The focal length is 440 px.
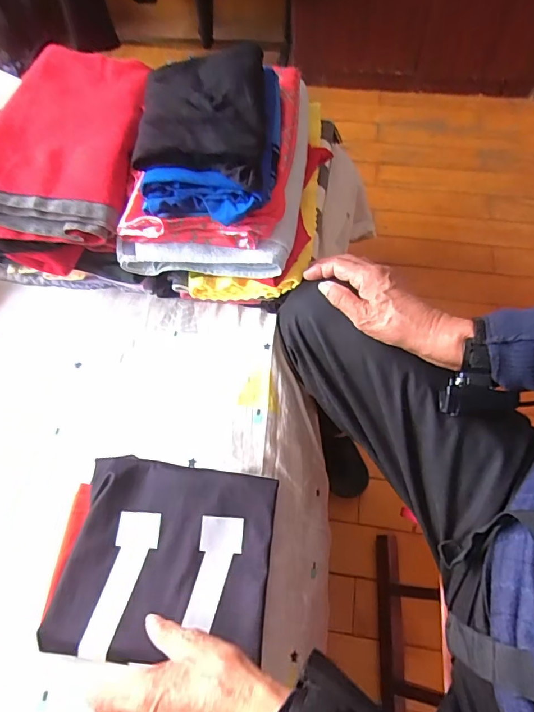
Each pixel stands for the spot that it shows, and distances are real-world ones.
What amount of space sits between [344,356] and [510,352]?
0.531ft

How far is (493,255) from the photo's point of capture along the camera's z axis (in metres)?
1.136

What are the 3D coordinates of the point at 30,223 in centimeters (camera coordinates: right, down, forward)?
(-28.5, -16.0, 52.5)

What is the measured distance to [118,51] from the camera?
1.566 meters

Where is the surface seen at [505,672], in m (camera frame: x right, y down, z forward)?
(0.183, 0.243, 0.347)

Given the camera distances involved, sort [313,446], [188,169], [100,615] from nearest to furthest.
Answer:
[100,615] < [188,169] < [313,446]

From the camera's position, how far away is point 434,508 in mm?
484

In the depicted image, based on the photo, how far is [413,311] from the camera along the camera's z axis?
452mm

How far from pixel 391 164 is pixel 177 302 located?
99.0cm

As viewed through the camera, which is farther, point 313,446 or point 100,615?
point 313,446

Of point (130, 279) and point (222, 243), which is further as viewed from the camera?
point (130, 279)

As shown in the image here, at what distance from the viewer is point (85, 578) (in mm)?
446

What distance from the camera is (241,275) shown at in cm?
54.9

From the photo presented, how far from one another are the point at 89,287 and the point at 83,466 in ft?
0.858

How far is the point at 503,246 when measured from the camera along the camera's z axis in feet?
3.758

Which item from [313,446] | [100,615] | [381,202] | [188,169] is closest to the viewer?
[100,615]

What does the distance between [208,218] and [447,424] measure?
344mm

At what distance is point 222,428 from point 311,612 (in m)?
0.228

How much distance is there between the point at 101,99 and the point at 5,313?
322 millimetres

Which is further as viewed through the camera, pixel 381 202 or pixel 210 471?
pixel 381 202

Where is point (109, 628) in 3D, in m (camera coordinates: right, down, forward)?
(-0.153, 0.264, 0.428)

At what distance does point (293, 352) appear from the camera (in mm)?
537

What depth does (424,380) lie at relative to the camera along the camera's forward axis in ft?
1.579
